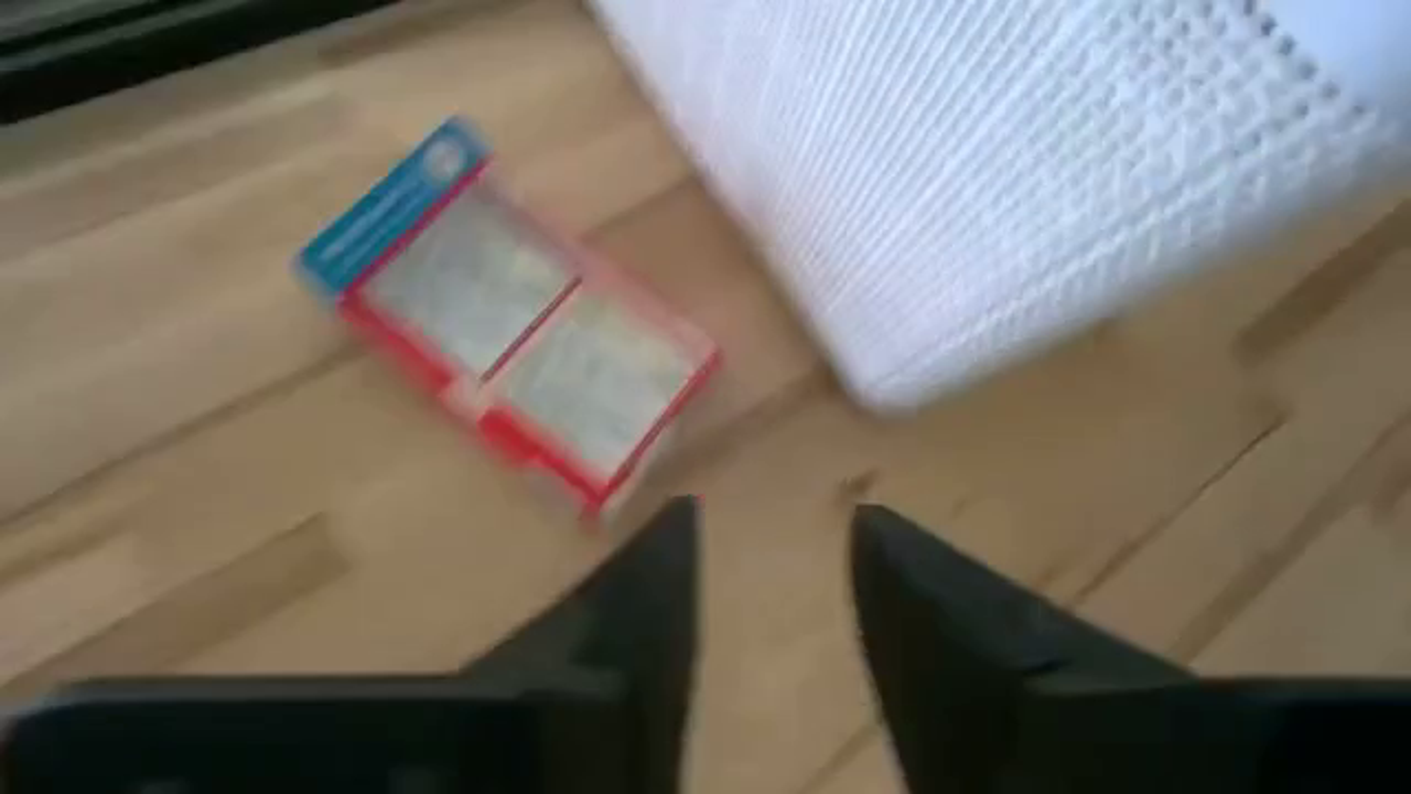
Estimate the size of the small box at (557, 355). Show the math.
Real size: about 13.3 cm
Endpoints: (371, 191), (660, 446)
Size in the image = sqrt((660 - 371)^2 + (446 - 191)^2) = 385 px
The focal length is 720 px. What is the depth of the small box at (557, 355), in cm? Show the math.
Depth = focal length * real size / size in the image = 720 * 13.3 / 385 = 24.9 cm
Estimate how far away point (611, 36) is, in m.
0.324
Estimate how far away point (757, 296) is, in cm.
29.9
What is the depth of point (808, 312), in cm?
27.9
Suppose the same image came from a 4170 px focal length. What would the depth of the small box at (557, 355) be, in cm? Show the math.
Depth = focal length * real size / size in the image = 4170 * 13.3 / 385 = 144.1 cm
